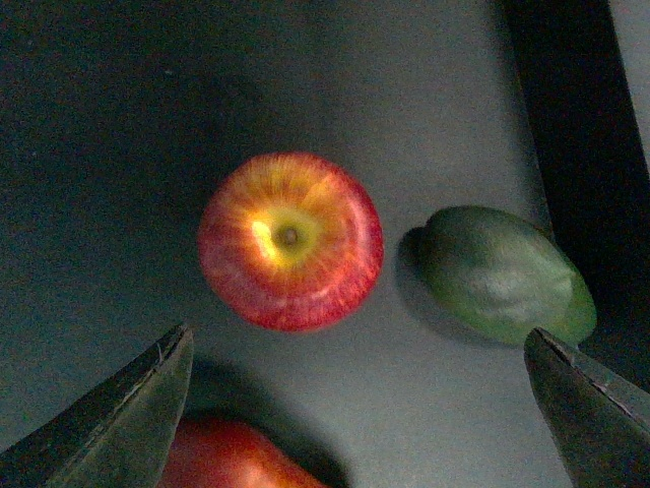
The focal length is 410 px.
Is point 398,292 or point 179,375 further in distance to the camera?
point 398,292

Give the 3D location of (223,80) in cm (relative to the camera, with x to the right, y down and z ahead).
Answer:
(-5.8, -9.5, 22.9)

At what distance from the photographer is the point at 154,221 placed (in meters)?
0.219

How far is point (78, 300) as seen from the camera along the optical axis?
0.698 feet

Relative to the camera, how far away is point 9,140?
0.716 feet

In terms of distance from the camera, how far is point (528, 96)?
0.229 m

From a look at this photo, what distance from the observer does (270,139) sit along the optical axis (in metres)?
0.227

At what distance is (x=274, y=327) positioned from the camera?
0.164 meters

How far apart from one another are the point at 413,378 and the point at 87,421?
182 mm

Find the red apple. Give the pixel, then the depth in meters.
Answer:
(290, 240), 0.157 meters

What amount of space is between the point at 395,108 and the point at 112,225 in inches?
6.71

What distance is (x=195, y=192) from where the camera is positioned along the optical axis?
8.75 inches

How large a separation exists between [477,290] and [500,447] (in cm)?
10.1

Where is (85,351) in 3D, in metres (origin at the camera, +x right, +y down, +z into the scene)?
(-0.126, 0.054, 0.210)

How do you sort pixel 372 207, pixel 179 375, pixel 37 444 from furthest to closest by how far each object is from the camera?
pixel 372 207 → pixel 179 375 → pixel 37 444

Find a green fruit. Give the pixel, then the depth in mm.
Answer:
[503,272], 179 mm

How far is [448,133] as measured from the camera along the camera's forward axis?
9.16 inches

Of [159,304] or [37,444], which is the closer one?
[37,444]

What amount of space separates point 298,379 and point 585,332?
144mm
